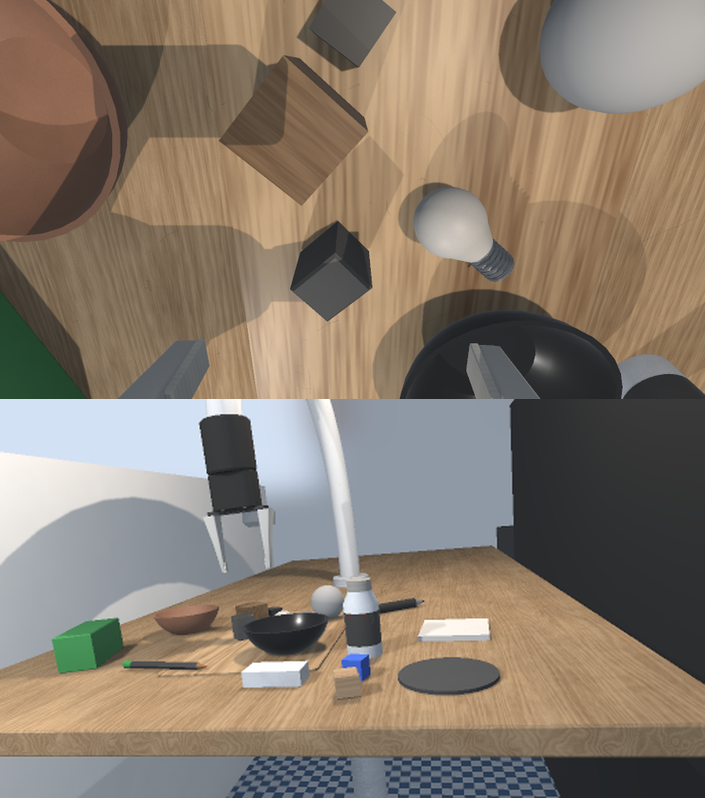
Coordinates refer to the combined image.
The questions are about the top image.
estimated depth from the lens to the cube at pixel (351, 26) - 0.127 metres.
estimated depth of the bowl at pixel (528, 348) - 0.207 metres.
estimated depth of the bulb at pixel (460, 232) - 0.146 metres.
